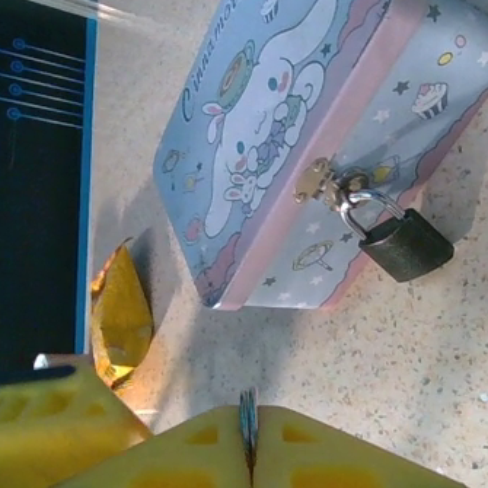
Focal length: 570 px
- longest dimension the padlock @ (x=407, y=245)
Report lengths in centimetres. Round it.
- 5 centimetres
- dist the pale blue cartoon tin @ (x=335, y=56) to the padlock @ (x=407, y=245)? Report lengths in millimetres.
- 86 millimetres
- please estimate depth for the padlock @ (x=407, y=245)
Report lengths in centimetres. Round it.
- 25 centimetres
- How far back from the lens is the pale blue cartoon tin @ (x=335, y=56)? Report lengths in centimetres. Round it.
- 22 centimetres
